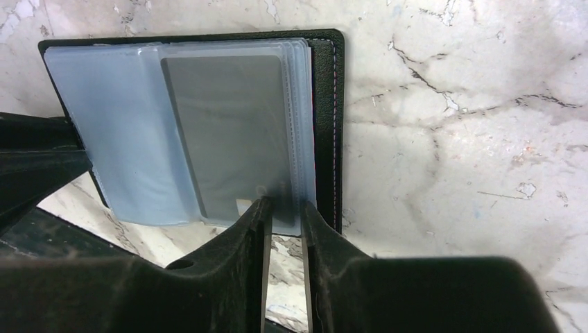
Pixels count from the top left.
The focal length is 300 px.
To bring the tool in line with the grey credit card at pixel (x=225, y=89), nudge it left.
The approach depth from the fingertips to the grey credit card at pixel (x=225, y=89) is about one inch.
